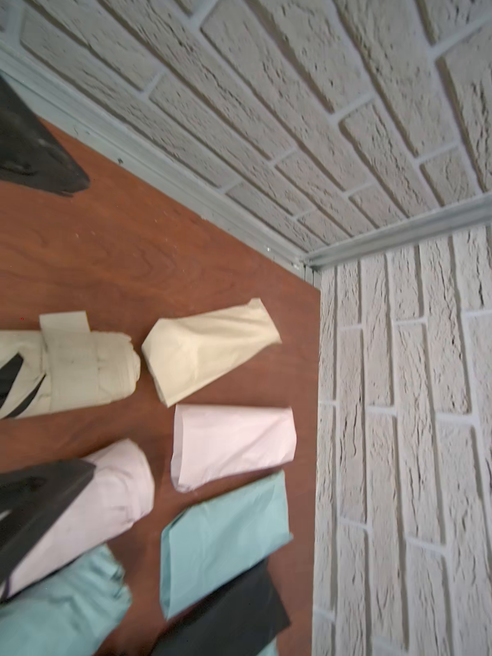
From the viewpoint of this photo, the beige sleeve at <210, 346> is 31 cm away.
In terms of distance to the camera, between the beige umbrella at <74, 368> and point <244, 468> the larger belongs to point <244, 468>.
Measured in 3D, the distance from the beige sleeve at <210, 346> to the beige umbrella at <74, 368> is 13 cm.
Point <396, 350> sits 47 cm from the camera.
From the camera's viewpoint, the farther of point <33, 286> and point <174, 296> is point <174, 296>.
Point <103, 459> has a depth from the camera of 22 cm.
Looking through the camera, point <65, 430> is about 23 cm away.
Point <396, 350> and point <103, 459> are 43 cm apart.
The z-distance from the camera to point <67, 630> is 18 cm.
